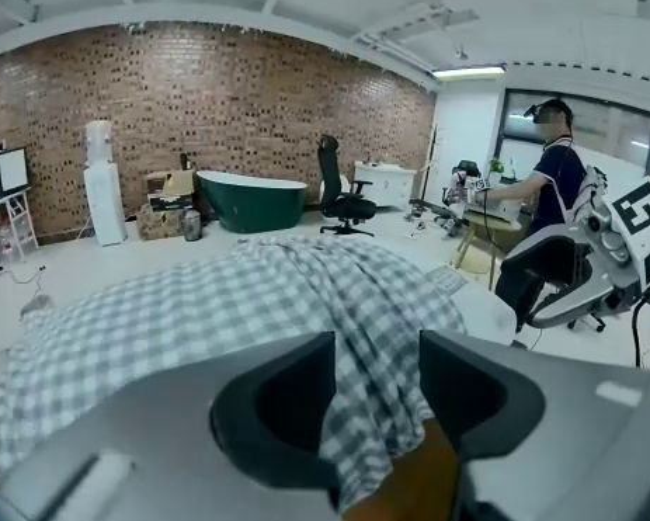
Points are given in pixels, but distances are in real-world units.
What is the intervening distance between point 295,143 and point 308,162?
328 mm

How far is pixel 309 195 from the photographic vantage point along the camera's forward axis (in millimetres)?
3245

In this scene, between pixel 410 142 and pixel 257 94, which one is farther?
pixel 410 142

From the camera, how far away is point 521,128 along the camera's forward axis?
7.693 feet

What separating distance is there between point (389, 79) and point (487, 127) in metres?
2.072

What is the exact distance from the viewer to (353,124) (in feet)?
9.770

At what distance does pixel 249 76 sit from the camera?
2.078m

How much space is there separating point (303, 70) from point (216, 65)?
1137 mm

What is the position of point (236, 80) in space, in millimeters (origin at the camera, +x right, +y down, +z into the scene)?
(-1198, -2087, 2048)

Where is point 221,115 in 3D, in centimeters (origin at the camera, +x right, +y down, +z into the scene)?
(-134.3, -166.8, 220.1)

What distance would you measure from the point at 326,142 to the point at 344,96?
1.522 meters

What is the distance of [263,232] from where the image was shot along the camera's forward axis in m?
2.561

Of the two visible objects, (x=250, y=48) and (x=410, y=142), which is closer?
(x=250, y=48)

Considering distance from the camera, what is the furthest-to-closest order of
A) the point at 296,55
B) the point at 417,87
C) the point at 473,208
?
the point at 417,87 → the point at 296,55 → the point at 473,208

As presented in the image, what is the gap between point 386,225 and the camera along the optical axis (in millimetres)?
3034

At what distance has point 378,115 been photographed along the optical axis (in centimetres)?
307.9

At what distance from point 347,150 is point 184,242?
2618 millimetres

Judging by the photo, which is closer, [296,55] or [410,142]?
[296,55]

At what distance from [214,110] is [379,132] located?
8.588 ft

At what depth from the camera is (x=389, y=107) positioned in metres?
3.071

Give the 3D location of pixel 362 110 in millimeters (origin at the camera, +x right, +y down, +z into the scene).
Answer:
(519, -2433, 2915)

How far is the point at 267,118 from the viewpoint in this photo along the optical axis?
244.6cm

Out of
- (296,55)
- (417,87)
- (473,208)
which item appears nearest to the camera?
(473,208)
